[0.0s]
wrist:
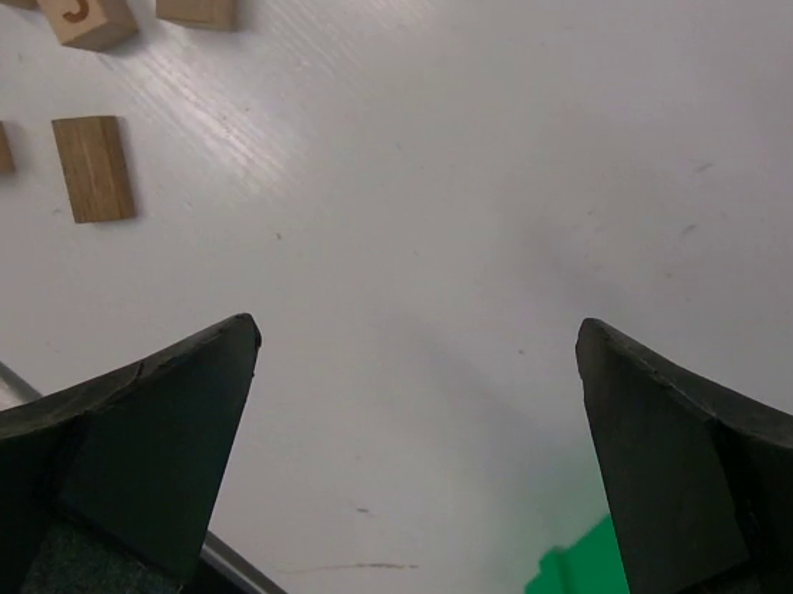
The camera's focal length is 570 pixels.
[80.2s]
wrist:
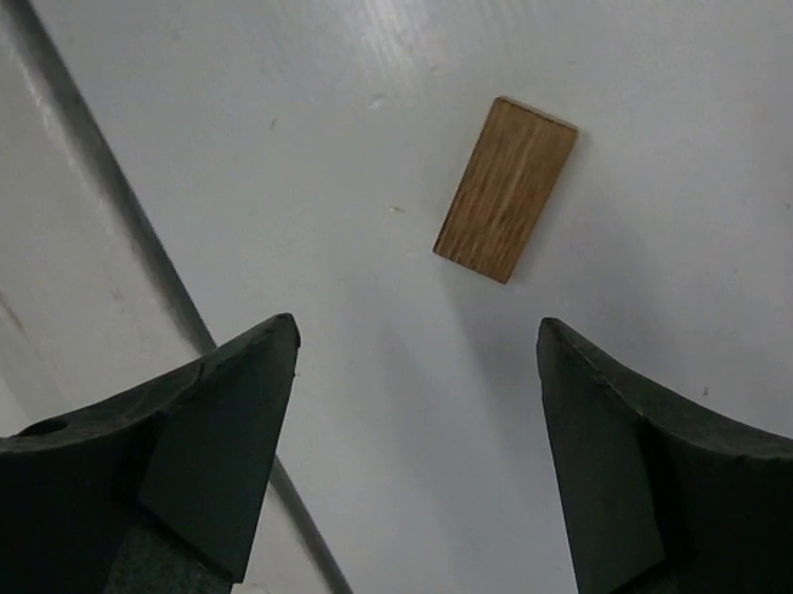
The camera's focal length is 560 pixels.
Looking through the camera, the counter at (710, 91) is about 181 mm away.
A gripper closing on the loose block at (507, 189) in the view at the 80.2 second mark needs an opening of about 30 mm.
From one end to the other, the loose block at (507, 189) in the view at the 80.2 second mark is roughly 59 mm.
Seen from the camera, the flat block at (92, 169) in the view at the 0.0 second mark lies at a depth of 317 mm.
